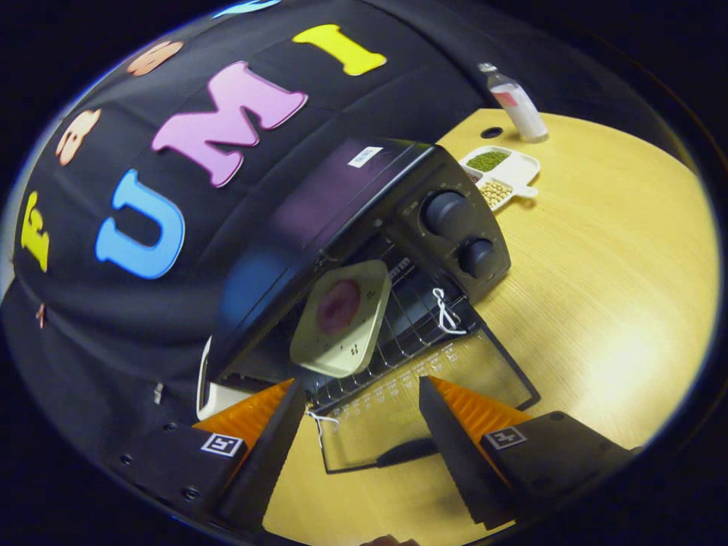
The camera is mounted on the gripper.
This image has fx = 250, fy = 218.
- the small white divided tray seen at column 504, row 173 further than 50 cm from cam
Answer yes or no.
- No
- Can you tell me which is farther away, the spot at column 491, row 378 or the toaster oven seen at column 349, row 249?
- Measured from the camera, the farther of the spot at column 491, row 378 and the toaster oven seen at column 349, row 249 is the spot at column 491, row 378.
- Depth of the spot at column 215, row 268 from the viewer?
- The spot at column 215, row 268 is at a depth of 65.3 cm.
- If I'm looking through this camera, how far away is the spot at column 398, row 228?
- The spot at column 398, row 228 is at a depth of 16.3 cm.
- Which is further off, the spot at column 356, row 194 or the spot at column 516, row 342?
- Between the spot at column 356, row 194 and the spot at column 516, row 342, the object deeper in the scene is the spot at column 516, row 342.
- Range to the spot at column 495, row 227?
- Looking through the camera, the spot at column 495, row 227 is about 19.1 cm away.
